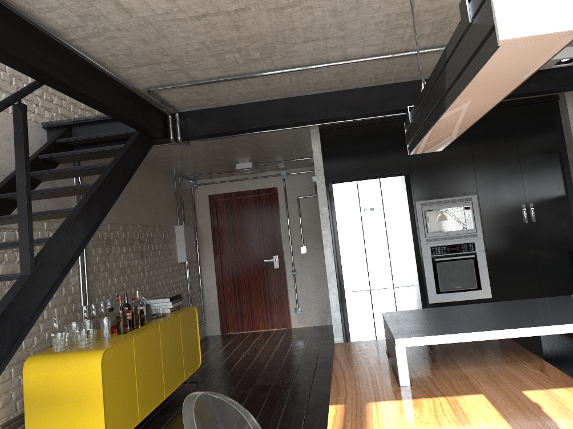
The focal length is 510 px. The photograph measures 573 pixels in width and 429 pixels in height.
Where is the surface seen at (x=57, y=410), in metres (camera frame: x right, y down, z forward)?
(-1.49, 1.28, 3.40)

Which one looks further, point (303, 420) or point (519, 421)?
point (303, 420)

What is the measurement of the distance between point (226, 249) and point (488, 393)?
256 inches

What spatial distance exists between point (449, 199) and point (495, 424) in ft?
11.4

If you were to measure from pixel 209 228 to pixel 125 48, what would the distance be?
18.5ft

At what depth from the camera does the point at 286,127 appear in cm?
397

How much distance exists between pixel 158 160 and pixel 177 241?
147cm

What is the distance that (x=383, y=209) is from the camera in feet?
16.2

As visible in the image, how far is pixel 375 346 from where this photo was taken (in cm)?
284

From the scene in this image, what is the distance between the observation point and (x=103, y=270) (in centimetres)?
492

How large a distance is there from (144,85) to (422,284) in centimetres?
327

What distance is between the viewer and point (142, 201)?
6.04 metres

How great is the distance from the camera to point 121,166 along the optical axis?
336 centimetres

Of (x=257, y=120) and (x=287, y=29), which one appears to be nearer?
(x=287, y=29)

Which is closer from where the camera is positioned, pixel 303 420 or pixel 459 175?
pixel 303 420

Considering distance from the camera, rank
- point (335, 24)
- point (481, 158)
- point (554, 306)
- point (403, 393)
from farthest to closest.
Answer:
point (481, 158) → point (335, 24) → point (554, 306) → point (403, 393)

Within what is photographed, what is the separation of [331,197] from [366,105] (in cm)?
177

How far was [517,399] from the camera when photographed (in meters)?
1.81

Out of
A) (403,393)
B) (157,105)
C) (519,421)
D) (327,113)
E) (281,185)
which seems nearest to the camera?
(519,421)

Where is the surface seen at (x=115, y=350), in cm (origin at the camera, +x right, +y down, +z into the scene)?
(-120, 95, 362)

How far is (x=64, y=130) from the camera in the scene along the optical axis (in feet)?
13.2

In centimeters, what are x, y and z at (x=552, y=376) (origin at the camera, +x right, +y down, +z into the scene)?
(103, 63, 200)

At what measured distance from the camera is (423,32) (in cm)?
287
